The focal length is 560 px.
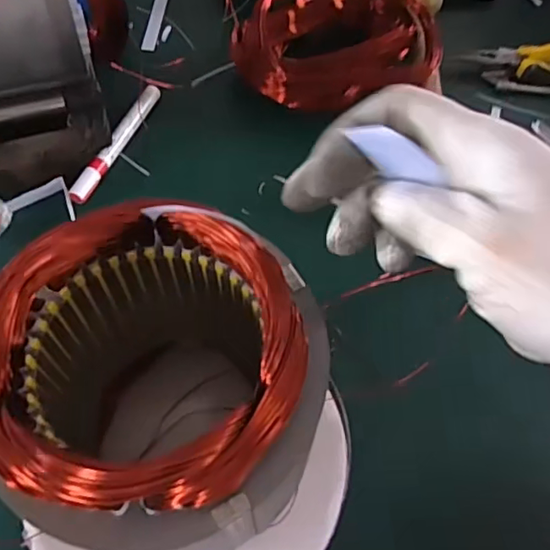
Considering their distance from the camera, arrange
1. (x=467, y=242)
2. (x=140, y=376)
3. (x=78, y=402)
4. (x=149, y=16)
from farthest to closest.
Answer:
(x=149, y=16), (x=140, y=376), (x=78, y=402), (x=467, y=242)

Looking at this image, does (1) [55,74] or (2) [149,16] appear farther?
(2) [149,16]

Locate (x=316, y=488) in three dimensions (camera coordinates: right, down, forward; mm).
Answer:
(25, 131, 351)

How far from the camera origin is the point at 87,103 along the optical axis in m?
0.482

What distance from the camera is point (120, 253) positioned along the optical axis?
276 millimetres

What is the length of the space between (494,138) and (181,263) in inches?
6.19

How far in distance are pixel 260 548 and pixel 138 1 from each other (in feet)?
1.892

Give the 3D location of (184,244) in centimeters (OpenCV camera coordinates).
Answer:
(-4.4, -1.5, 27.4)

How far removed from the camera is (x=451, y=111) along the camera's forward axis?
0.199 metres

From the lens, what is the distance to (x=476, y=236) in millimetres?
182

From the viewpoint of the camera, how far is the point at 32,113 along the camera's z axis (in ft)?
1.570

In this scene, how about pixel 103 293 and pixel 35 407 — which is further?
pixel 103 293

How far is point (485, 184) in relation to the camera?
0.620 ft

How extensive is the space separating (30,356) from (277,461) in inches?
5.65

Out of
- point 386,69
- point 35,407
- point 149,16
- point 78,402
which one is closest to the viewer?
point 35,407

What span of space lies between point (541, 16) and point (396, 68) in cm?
24.9

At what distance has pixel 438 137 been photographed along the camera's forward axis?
19.8 cm

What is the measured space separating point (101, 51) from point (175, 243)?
25.7cm

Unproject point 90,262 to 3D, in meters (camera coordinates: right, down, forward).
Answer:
(-0.090, -0.006, 0.271)

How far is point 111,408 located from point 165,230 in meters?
0.162

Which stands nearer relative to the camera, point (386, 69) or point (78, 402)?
point (78, 402)

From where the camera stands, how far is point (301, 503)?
0.349 m

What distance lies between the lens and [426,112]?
20.1cm
